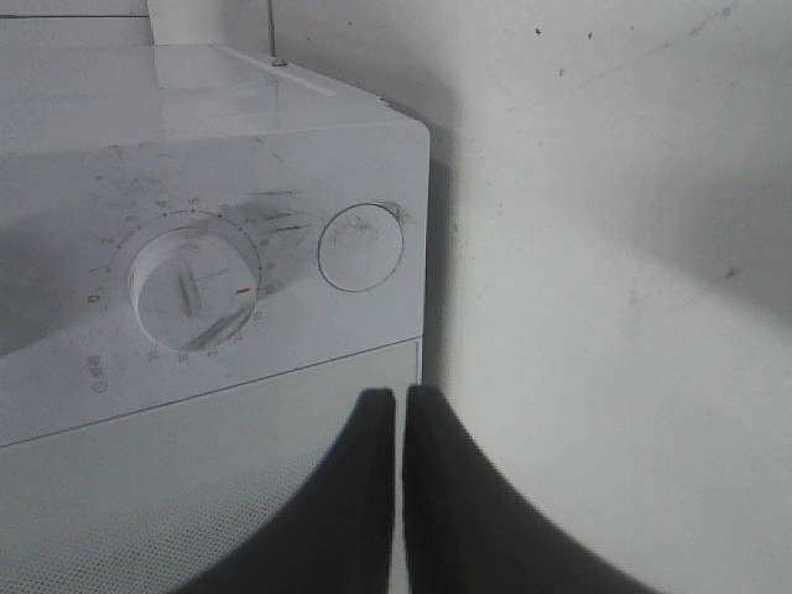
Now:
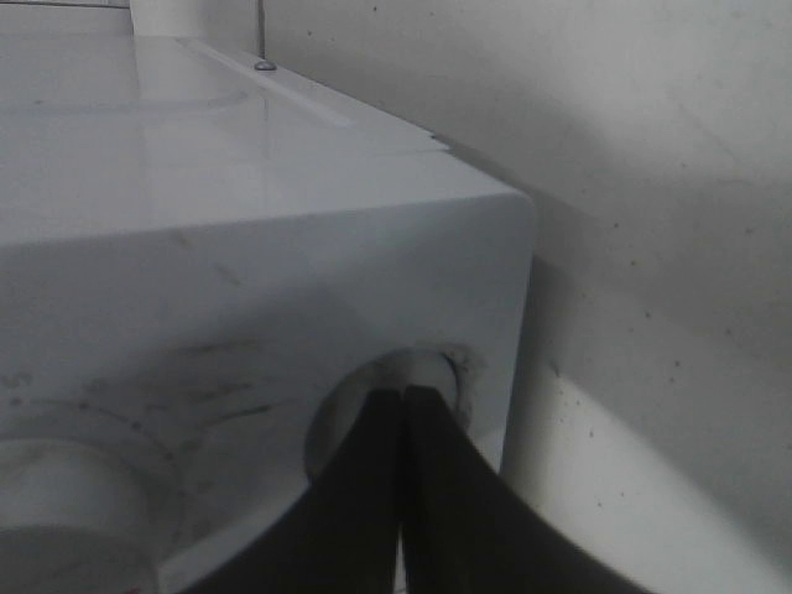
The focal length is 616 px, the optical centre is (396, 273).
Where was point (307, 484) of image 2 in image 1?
[319, 273]
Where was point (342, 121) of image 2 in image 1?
[330, 94]
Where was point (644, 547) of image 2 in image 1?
[499, 313]
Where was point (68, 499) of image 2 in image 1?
[220, 246]
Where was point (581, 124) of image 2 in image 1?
[458, 87]
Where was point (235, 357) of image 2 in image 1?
[283, 199]
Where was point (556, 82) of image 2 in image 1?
[446, 65]
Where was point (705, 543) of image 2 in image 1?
[521, 296]
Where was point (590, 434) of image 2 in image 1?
[474, 261]
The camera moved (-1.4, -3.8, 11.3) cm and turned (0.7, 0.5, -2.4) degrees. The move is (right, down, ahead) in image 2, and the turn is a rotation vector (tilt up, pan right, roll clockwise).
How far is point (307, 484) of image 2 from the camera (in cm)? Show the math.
Same point in image 1: (319, 273)
Lens distortion: small
Corrected for the turn = (319, 273) rotated by (-0.7, -0.5, 2.4) degrees = (313, 277)
Parallax in y = 277 − 484 = -207 px
Pixels from centre = 277 − 273 = 4 px
Depth = (focal length × move down − pixels from centre × move ahead) / parallax = (616 × (-3.8) − 4 × 11.3) / (-207) = (-2340.8 − 45.2) / (-207) = -2386 / (-207) = 11.5 cm
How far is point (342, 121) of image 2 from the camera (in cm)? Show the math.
Same point in image 1: (330, 94)
Lens distortion: small
Corrected for the turn = (330, 94) rotated by (-0.7, -0.5, 2.4) degrees = (332, 99)
Parallax in y = 99 − 121 = -22 px
Pixels from centre = 99 − 273 = -174 px
Depth = (focal length × move down − pixels from centre × move ahead) / parallax = (616 × (-3.8) − (-174) × 11.3) / (-22) = (-2340.8 − (-1966.2)) / (-22) = -374.6 / (-22) = 17.0 cm
